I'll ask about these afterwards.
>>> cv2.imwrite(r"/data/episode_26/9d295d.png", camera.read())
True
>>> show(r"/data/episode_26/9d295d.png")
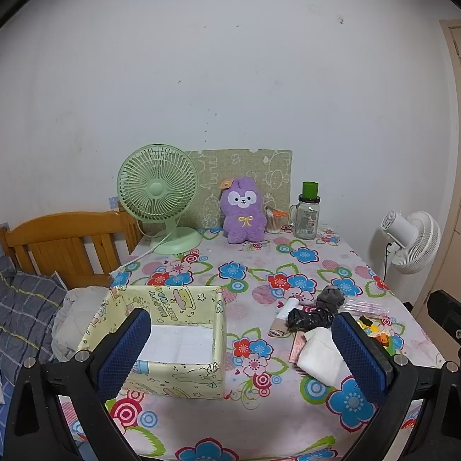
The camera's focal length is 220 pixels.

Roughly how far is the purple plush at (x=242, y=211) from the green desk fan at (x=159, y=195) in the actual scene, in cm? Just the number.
26.7
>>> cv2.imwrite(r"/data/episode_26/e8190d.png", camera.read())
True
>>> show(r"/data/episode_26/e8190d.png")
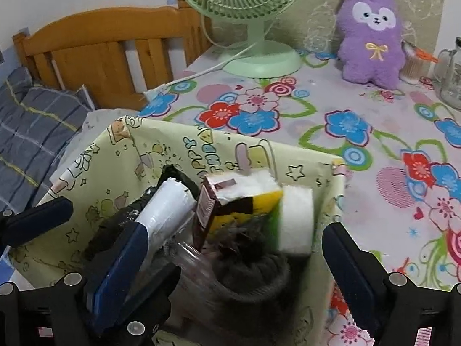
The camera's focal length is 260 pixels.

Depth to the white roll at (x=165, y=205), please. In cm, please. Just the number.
16.6
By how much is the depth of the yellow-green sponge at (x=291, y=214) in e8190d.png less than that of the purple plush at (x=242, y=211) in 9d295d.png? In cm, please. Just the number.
51.7
